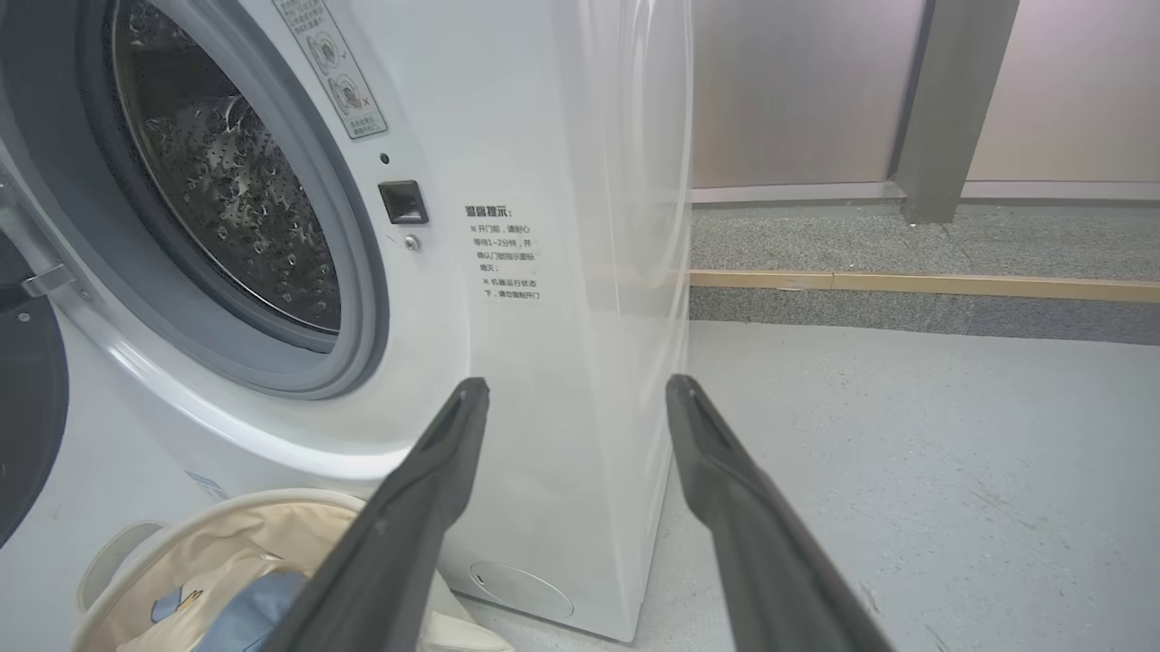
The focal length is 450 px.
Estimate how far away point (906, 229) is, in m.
0.916
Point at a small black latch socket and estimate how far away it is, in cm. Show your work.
Pixel: (403, 200)
Edge pixels: (397, 181), (410, 224)
Size in pixels = √((410 − 397)² + (224 − 181)²) = 45 px
True size ≈ 2.3 cm
Depth = focal length × true size / size in pixels = 450 × 2.3 / 45 = 23.0 cm
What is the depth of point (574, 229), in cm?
20.0
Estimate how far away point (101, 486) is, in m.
0.483
